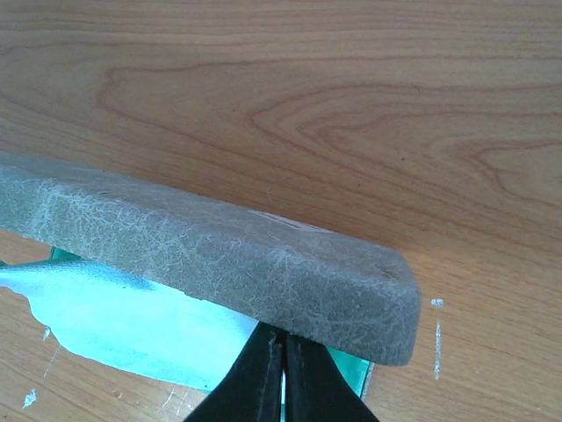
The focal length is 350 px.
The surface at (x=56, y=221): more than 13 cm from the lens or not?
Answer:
No.
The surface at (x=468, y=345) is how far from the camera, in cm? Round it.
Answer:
14 cm.
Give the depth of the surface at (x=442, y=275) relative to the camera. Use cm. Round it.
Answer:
14 cm.
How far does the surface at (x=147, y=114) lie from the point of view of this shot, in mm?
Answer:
181 mm.
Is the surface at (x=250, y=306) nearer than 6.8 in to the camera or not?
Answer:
Yes.
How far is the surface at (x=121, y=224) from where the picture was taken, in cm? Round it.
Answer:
8 cm.
